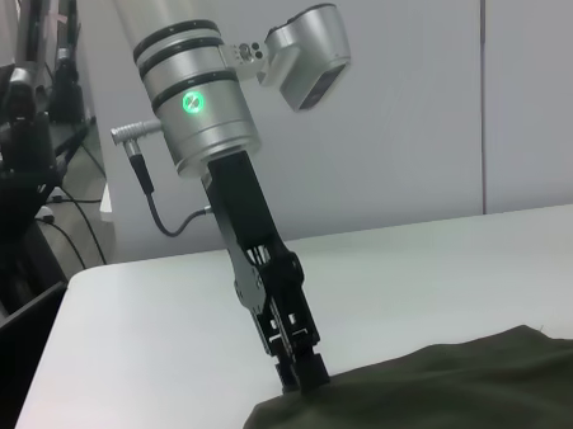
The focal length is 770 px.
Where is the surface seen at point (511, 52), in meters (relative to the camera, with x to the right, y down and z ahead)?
(0.233, -0.168, 0.801)

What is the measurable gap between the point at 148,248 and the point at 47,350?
24.2 cm

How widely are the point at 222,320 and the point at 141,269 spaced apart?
16.2 cm

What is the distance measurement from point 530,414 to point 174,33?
0.971ft

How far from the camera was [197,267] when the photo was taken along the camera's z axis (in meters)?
0.745

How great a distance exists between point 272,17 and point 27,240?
3.335 feet

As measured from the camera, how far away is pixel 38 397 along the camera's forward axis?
0.523 metres

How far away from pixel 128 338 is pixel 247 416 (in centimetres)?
16.1

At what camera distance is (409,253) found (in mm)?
730

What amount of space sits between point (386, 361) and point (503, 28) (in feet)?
1.386

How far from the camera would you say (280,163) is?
81.1 cm

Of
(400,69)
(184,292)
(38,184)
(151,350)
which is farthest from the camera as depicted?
(38,184)

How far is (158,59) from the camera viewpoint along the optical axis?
446mm

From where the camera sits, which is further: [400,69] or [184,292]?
[400,69]

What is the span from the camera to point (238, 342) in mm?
580

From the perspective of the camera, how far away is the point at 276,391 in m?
0.503

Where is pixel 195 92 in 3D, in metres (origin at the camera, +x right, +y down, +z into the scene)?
(-0.053, -0.071, 0.443)

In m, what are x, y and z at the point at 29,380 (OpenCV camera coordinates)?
(-0.222, 0.144, 0.672)

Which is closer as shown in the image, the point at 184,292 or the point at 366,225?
the point at 184,292

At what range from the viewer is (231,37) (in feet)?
2.508

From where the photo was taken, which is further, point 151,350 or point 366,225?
point 366,225

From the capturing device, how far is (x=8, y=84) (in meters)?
1.454

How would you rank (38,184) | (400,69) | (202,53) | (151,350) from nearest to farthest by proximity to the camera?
1. (202,53)
2. (151,350)
3. (400,69)
4. (38,184)
